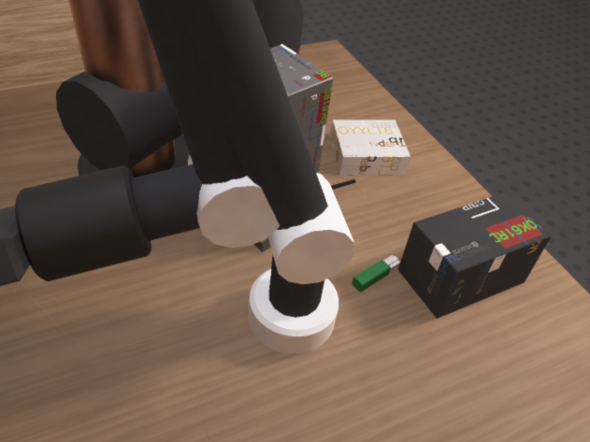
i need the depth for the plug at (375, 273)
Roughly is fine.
58 centimeters
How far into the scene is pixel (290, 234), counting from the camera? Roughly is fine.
42 centimeters
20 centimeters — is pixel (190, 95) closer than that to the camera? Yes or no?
no
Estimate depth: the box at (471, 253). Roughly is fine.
53 centimeters
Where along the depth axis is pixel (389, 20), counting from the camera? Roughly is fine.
277 centimeters
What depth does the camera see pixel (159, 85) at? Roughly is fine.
56 centimeters
